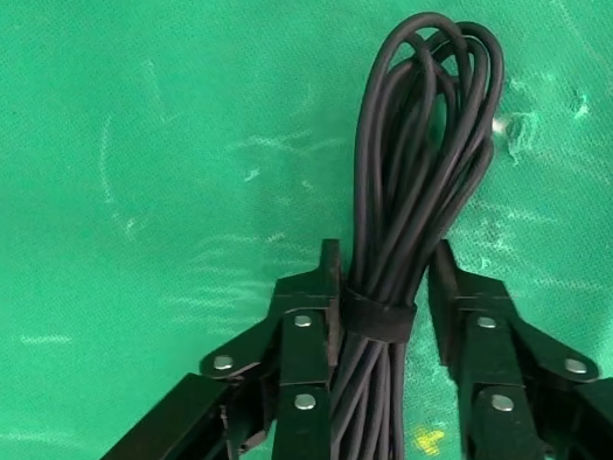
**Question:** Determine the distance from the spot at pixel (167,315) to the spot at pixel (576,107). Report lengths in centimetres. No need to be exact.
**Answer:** 16 centimetres

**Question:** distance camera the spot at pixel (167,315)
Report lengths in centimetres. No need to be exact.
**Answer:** 19 centimetres

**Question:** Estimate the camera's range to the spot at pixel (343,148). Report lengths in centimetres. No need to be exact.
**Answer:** 17 centimetres

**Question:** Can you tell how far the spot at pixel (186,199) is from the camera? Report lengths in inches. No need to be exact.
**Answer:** 7 inches

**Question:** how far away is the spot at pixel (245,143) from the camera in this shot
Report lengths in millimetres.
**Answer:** 174 millimetres

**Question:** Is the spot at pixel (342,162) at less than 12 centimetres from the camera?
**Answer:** nope

